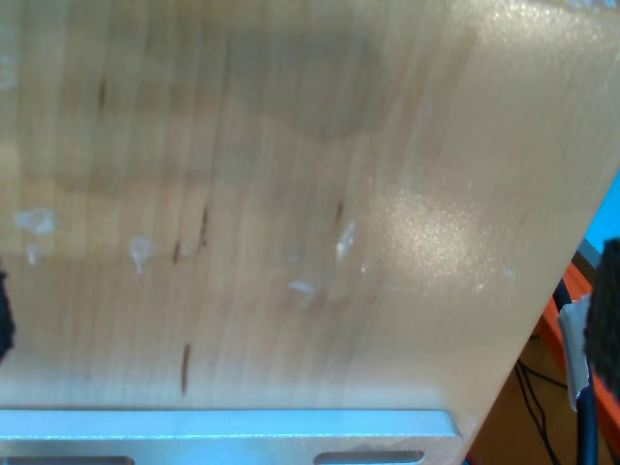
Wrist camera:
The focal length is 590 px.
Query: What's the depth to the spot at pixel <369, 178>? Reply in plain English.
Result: Estimated at 0.134 m.
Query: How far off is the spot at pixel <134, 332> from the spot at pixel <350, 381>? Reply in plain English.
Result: 0.061 m
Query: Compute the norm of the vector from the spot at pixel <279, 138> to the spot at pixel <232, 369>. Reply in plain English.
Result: That's roughly 0.066 m.
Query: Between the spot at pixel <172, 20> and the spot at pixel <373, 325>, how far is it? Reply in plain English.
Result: Straight line: 0.091 m.
